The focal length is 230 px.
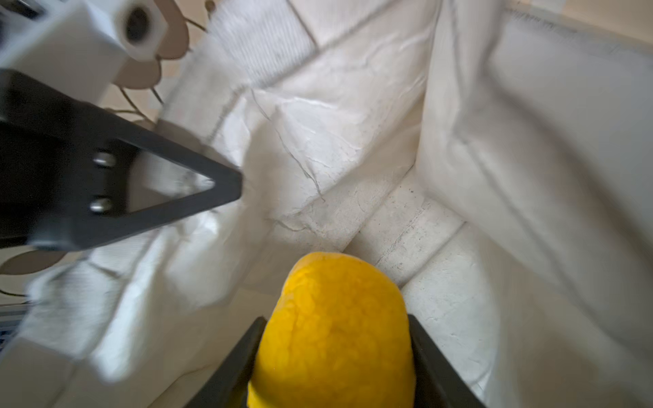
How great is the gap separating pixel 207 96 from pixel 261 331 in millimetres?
115

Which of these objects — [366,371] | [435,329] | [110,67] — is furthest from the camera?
[435,329]

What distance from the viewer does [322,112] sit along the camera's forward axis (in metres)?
0.131

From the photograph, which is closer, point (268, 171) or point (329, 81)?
point (329, 81)

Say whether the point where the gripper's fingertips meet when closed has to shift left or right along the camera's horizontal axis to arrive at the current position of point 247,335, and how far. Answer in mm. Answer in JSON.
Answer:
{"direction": "left", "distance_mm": 29}

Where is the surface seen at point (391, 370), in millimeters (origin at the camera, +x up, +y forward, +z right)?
(-48, 68, 17)

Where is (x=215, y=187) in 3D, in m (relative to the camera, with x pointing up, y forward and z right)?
(0.006, 0.132, -0.069)

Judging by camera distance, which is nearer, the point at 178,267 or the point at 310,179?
the point at 178,267

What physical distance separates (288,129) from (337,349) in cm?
11.6

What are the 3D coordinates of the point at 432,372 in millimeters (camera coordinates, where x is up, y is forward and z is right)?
(-50, 71, 30)

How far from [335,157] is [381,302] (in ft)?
0.325

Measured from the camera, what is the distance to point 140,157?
0.408 ft

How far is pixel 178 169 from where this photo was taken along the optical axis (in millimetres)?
131

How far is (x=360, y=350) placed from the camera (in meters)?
0.067

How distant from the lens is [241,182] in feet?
0.464

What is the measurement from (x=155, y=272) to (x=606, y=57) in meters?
0.539

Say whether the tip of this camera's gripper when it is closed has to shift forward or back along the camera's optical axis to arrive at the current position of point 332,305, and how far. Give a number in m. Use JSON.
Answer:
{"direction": "back", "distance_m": 0.023}

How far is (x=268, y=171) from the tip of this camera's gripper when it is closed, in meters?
0.101

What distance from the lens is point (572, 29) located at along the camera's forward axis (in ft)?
1.074

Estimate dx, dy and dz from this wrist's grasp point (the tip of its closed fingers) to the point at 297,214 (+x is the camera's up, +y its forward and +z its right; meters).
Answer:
(0.037, 0.116, -0.033)

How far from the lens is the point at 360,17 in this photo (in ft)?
0.324

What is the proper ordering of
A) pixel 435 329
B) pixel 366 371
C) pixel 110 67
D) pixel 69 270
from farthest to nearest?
pixel 435 329 → pixel 110 67 → pixel 69 270 → pixel 366 371

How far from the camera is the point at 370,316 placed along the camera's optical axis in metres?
0.074

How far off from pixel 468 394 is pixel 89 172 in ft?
0.557

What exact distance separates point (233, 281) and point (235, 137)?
99mm

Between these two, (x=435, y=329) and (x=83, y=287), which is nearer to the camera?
(x=83, y=287)

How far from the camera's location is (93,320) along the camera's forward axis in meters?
0.117
